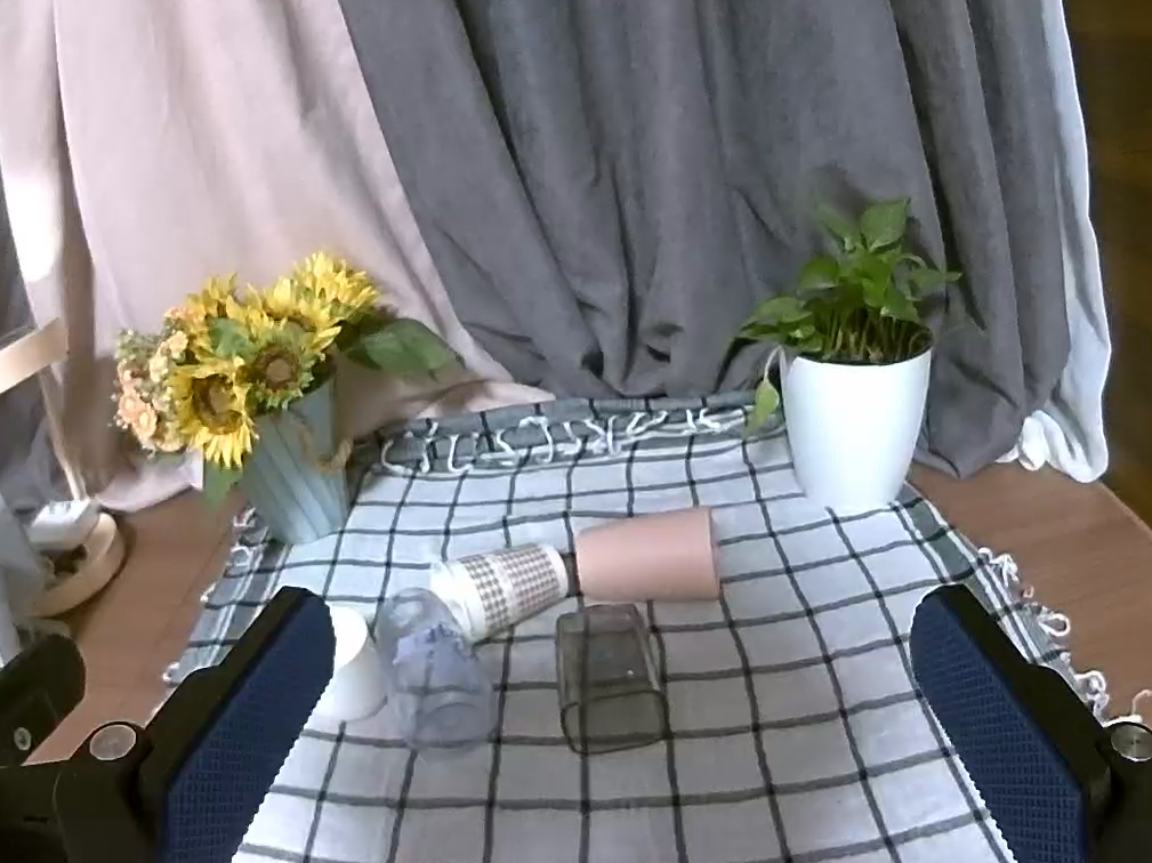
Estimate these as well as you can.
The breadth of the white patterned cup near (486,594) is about 5.8 cm.
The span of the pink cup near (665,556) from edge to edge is 6.8 cm.
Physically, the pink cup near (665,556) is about 10.7 cm in length.
